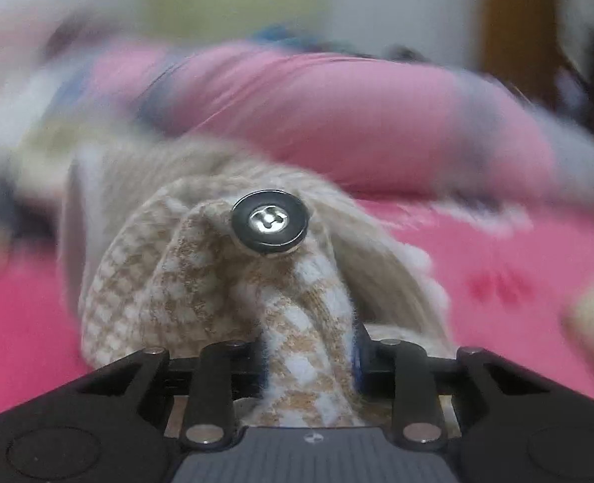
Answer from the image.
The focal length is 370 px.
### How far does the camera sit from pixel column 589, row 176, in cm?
That's 68.5 centimeters.

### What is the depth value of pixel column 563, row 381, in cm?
It's about 28.2 centimeters away.

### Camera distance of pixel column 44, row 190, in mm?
Estimated at 453 millimeters.

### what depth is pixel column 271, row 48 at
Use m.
It's about 0.671 meters away.

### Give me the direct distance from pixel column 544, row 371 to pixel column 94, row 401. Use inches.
I get 15.3 inches.

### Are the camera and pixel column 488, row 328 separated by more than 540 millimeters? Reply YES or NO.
NO

